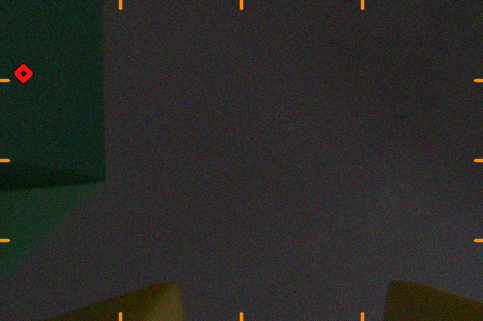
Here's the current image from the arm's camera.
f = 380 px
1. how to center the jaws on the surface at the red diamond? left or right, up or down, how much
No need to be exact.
Before approaching the surface at the red diamond, the arm must first move 10 cm left and 4 cm up.
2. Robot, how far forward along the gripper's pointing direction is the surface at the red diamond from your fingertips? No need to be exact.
Counting only the direction the gripper points, the surface at the red diamond is ahead of the jaw tips by 8 cm.
